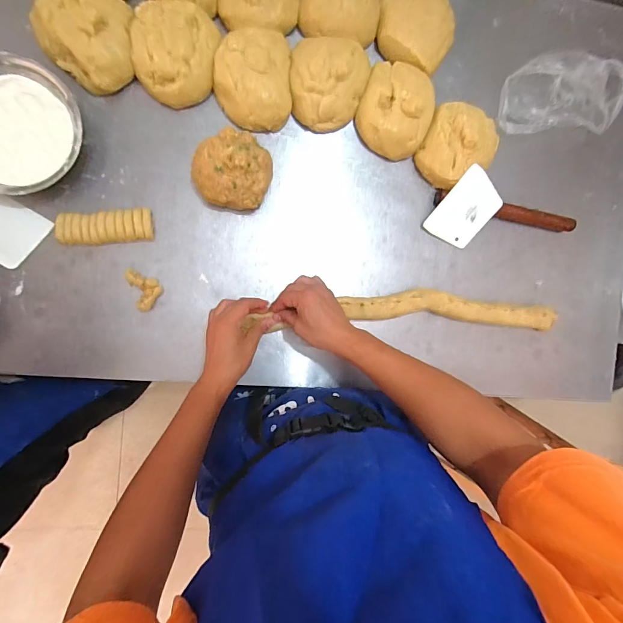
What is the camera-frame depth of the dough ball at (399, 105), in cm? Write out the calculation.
Edges: (413, 65), (379, 156)
True span across the line of sight ≈ 16.6 cm
Span in pixels = √((413 - 379)² + (156 - 65)²) = 97 px
Focal length ≈ 350 px
Distance = focal length × true span / span in pixels = 350 × 16.6 / 97 = 59.9 cm
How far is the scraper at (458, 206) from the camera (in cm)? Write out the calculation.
Edges: (484, 170), (430, 234)
True span across the line of sight ≈ 15.1 cm
Span in pixels = √((484 - 430)² + (234 - 170)²) = 84 px
Distance = focal length × true span / span in pixels = 350 × 15.1 / 84 = 62.9 cm
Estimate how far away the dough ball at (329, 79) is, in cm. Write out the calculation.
Edges: (329, 36), (329, 132)
True span across the line of sight ≈ 15.8 cm
Span in pixels = 132 - 36 = 96 px
Distance = focal length × true span / span in pixels = 350 × 15.8 / 96 = 57.6 cm
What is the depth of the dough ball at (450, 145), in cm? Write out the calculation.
Edges: (476, 106), (437, 188)
True span across the line of sight ≈ 16.0 cm
Span in pixels = √((476 - 437)² + (188 - 106)²) = 91 px
Distance = focal length × true span / span in pixels = 350 × 16.0 / 91 = 61.5 cm
